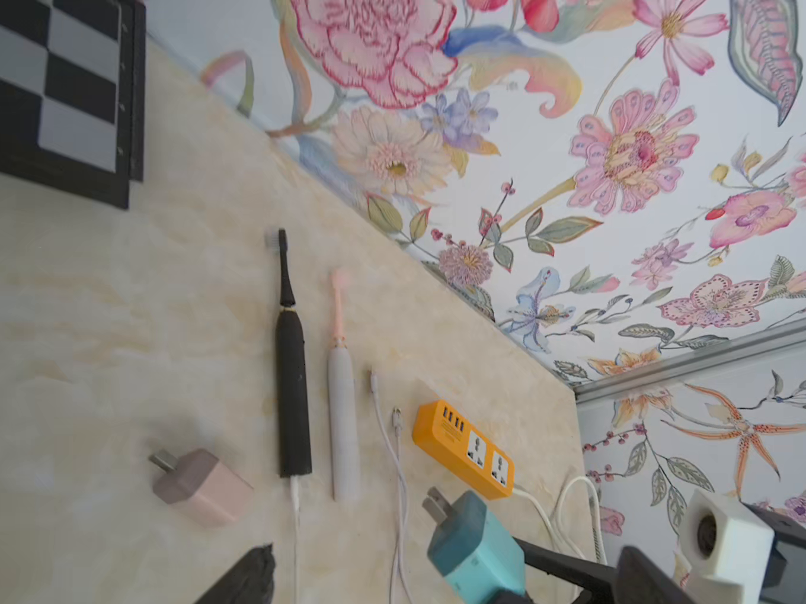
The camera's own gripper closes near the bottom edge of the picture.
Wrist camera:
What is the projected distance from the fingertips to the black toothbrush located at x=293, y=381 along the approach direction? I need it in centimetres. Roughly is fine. around 22 centimetres
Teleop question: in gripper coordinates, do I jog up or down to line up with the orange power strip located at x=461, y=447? down
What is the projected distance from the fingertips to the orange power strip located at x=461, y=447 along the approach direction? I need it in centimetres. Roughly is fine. around 30 centimetres
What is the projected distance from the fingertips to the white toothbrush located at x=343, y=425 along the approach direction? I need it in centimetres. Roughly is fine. around 23 centimetres
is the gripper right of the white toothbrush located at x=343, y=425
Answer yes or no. yes
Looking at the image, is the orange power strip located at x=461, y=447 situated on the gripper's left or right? right
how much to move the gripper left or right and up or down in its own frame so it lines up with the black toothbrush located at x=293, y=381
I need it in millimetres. left by 129 millimetres; down by 88 millimetres
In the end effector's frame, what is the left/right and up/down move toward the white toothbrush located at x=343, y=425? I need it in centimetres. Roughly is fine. left by 9 centimetres; down by 14 centimetres
